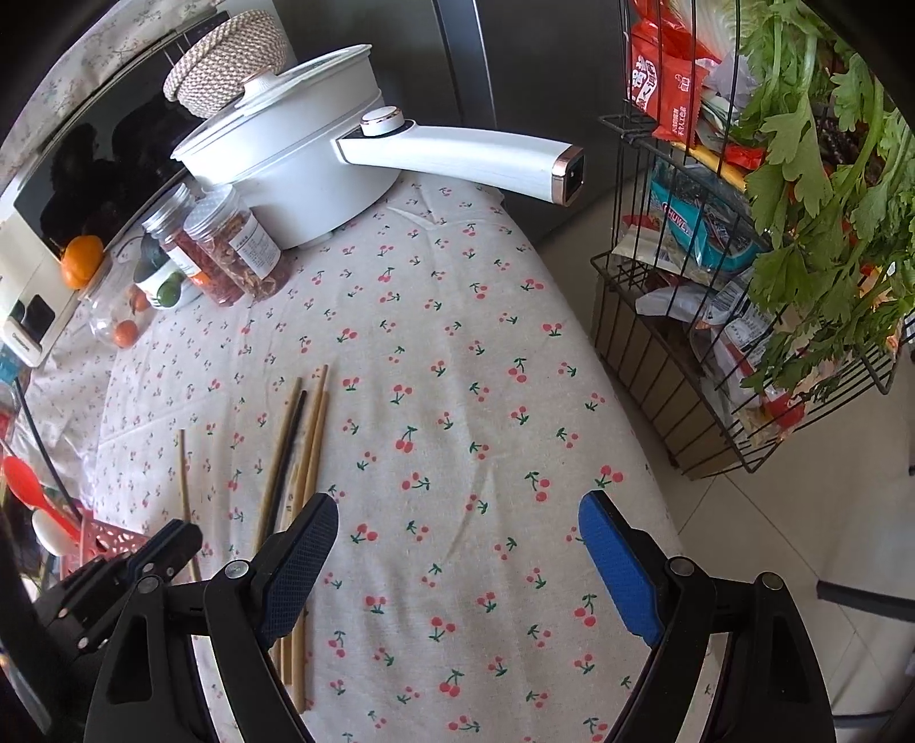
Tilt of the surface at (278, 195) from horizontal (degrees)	86
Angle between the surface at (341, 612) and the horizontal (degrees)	0
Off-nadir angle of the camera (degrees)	31
